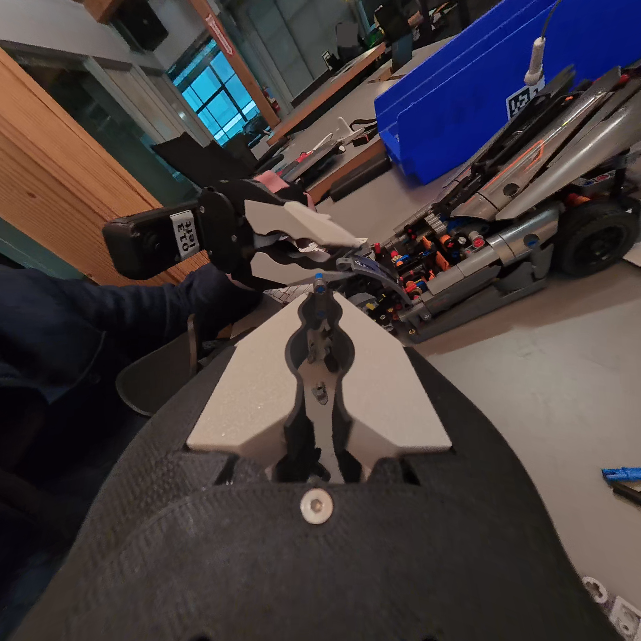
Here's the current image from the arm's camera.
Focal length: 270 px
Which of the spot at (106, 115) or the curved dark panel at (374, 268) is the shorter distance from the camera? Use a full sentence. Between the curved dark panel at (374, 268) and the spot at (106, 115), the nearer to the camera turns out to be the curved dark panel at (374, 268).
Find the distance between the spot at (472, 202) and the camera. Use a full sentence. The camera is separated from the spot at (472, 202) by 19.1 centimeters.
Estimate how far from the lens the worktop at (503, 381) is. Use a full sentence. Relative to the camera, the worktop at (503, 381) sits at a depth of 17.6 centimeters.
